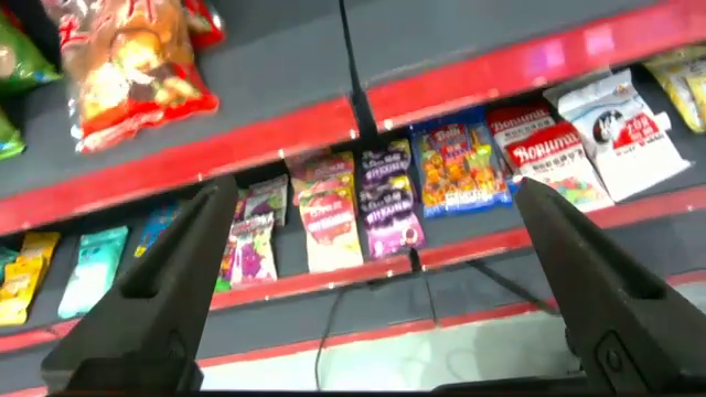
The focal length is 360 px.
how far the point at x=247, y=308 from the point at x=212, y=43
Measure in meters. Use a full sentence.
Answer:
The direct distance between the point at x=247, y=308 and the point at x=212, y=43 works out to 0.870 meters.
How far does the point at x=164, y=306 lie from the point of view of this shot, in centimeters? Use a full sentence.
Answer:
In this image, the depth of the point at x=164, y=306 is roughly 7.8 centimeters.
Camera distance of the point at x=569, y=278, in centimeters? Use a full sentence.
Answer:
Relative to the camera, the point at x=569, y=278 sits at a depth of 9.9 centimeters.
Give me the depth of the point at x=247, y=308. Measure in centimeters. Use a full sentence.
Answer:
Seen from the camera, the point at x=247, y=308 lies at a depth of 114.0 centimeters.
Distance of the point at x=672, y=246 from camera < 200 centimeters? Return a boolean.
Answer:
true
